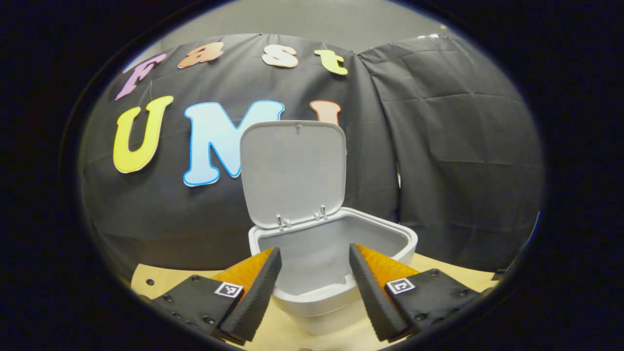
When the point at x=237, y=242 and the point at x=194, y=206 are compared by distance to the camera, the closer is the point at x=194, y=206.
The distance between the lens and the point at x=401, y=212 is 723 mm.
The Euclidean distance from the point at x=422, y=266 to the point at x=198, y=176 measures 806 mm.
